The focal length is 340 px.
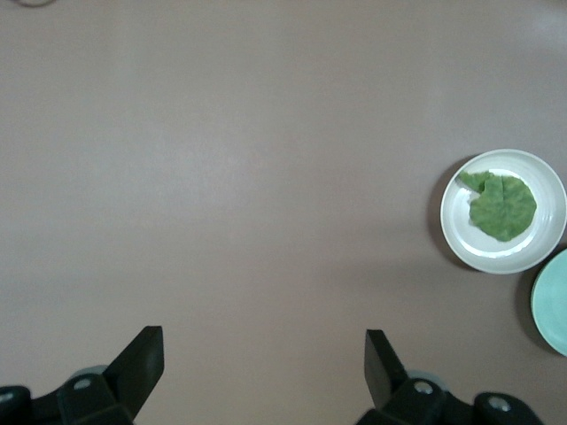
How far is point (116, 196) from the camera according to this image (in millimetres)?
588

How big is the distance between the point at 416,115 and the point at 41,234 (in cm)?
67.5

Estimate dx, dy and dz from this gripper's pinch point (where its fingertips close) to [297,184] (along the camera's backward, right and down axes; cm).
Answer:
(-41.2, 2.9, -11.5)

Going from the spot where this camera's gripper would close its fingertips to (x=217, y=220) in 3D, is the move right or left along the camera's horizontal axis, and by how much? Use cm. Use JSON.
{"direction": "left", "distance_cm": 10.7}

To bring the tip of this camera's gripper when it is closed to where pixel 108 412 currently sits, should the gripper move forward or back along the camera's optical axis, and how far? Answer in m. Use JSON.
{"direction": "back", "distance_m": 0.072}

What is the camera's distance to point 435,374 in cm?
58.9

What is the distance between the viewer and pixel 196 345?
0.600 meters

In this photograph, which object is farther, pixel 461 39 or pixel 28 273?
pixel 28 273

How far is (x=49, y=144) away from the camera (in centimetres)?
58.7

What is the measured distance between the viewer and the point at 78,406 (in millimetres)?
99

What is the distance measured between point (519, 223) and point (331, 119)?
0.351m

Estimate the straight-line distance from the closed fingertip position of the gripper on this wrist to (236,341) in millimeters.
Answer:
466

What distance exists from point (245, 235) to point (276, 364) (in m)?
0.231

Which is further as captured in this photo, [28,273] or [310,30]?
[28,273]

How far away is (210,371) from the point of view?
1.977 feet

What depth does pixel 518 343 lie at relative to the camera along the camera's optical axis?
0.580 metres

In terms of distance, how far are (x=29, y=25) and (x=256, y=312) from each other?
61.8 cm

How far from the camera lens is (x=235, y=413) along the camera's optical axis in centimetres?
60.6

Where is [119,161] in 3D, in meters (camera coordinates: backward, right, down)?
(-0.584, -0.286, -0.094)

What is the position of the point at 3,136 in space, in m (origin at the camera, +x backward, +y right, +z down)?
(-0.589, -0.488, -0.138)

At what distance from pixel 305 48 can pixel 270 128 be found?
0.467 feet

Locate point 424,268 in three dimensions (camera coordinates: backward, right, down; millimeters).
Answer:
(-578, 234, 89)

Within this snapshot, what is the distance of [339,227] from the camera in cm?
57.8

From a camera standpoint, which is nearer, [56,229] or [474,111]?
[474,111]

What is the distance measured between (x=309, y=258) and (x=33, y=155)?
0.510m
